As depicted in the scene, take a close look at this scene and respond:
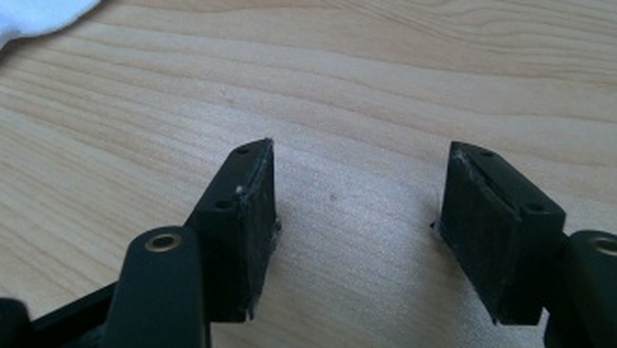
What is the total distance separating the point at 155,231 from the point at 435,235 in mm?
69

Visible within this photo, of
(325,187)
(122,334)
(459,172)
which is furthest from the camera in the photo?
(325,187)

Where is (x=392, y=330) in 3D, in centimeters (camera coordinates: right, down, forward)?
(1.9, 3.6, 9.4)

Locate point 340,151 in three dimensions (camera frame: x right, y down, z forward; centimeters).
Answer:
(0.9, -0.7, 11.7)

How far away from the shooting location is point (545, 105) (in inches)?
4.82

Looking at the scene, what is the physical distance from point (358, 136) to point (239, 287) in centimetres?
6.3

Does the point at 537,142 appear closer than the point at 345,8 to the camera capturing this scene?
Yes

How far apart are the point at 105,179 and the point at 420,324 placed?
92 millimetres

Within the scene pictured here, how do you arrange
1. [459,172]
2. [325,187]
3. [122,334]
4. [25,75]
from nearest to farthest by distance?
[122,334] → [459,172] → [325,187] → [25,75]

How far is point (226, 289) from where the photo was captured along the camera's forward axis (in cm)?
7.1

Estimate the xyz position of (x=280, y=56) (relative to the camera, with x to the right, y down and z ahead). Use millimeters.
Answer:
(-9, -40, 136)

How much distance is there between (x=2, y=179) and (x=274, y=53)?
8.8 centimetres

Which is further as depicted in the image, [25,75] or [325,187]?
[25,75]

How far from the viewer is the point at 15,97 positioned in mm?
132

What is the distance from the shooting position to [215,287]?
71mm

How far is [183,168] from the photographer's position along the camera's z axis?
116mm

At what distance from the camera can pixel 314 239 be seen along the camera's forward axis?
0.105 m

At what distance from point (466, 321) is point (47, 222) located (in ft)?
0.358

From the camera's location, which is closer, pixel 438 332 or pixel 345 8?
pixel 438 332

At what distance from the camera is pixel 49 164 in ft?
0.390

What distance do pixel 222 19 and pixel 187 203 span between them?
7.3cm

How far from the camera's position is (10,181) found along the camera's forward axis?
0.382ft

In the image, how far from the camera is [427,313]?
3.74 inches
